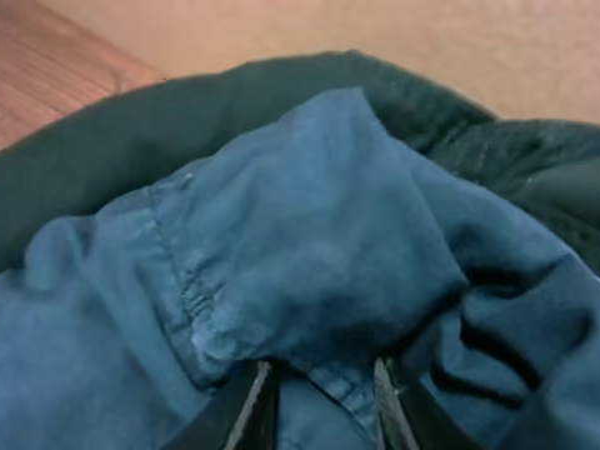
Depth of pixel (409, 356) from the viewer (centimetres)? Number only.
9.8
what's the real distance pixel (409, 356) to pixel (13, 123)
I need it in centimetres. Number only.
20.6
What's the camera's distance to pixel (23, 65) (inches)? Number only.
8.7
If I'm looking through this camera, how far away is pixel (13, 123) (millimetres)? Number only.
198
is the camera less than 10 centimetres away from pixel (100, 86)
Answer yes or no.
No
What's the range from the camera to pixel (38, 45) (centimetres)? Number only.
23.1
